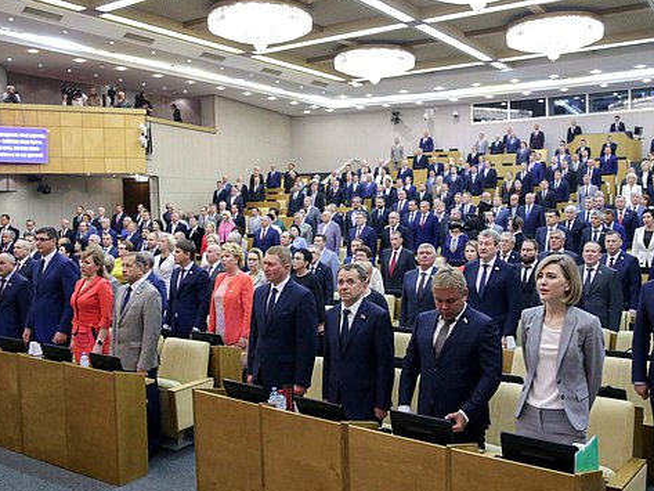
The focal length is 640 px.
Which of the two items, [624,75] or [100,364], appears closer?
[100,364]

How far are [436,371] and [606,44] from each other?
1231 centimetres

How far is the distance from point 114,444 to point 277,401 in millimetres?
1433

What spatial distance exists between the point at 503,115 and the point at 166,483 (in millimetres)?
17667

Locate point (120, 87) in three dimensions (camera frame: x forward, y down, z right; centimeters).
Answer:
(1742, -427, -558)

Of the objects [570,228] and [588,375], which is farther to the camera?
[570,228]

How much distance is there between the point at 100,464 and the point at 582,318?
3116 mm

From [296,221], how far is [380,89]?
26.6 feet

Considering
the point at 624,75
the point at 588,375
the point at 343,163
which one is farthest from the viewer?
the point at 343,163

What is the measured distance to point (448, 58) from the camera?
14826mm

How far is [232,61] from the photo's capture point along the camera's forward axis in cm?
1423

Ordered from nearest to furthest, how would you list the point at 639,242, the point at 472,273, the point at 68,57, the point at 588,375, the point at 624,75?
the point at 588,375, the point at 472,273, the point at 639,242, the point at 68,57, the point at 624,75

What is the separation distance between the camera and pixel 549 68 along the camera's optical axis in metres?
15.2

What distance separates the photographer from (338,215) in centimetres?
1151

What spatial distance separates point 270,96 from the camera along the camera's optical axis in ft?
60.3

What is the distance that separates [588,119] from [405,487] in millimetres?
17864

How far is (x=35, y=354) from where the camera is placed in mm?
4610

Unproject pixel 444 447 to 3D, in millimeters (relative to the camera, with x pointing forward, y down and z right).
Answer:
(2522, 801, 466)

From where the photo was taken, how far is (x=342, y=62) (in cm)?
1310

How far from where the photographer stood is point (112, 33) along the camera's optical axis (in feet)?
38.2

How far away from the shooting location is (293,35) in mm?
10294

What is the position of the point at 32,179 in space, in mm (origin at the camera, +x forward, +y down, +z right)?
(14567, -1509, -6706)

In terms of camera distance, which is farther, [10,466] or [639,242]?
[639,242]
